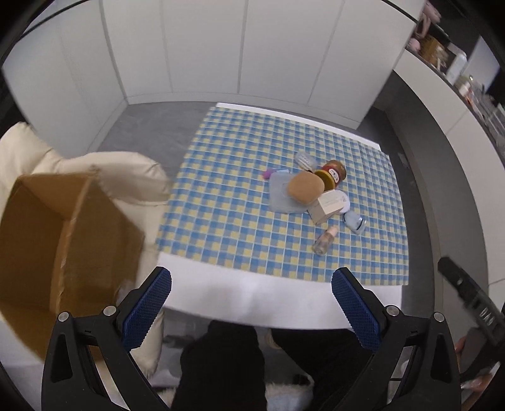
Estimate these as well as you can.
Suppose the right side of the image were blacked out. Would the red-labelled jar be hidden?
yes
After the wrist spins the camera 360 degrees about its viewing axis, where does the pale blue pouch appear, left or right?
right
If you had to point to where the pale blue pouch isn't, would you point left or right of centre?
left
